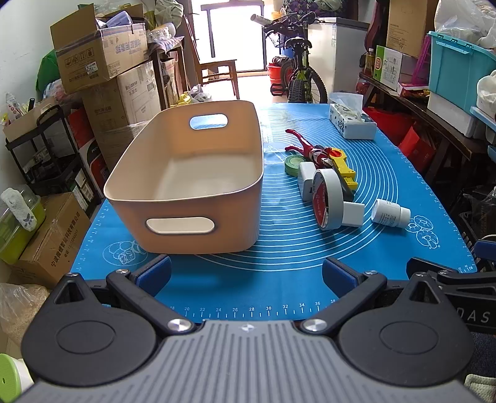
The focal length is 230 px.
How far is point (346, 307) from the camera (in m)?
0.07
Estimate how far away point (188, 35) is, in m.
1.53
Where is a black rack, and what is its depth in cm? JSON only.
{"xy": [68, 164], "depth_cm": 84.2}
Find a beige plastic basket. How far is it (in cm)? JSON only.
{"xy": [185, 189], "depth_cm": 41.0}
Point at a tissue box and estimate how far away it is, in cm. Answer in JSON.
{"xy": [343, 118], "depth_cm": 51.1}
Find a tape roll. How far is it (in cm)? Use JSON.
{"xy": [326, 186], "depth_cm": 28.3}
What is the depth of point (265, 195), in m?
0.39
